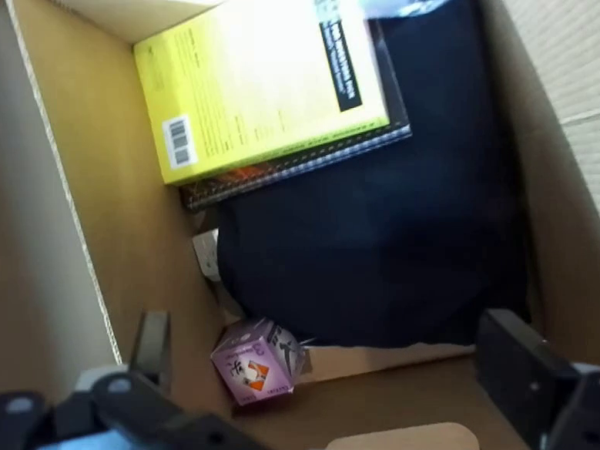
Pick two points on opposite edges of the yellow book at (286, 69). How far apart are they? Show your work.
Actual size ≈ 21.0 cm
Opposite edges: (147, 108), (373, 45)
Apparent size = √((373 − 147)² + (108 − 45)²) = 235 px
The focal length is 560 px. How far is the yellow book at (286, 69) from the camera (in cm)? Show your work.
Depth = focal length × actual size ÷ apparent size = 560 × 21.0 ÷ 235 = 50.0 cm
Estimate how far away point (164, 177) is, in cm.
53.5
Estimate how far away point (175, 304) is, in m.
0.498
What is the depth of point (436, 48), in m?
0.481
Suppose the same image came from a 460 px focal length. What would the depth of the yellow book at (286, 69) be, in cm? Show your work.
Depth = focal length × actual size ÷ apparent size = 460 × 21.0 ÷ 235 = 41.1 cm
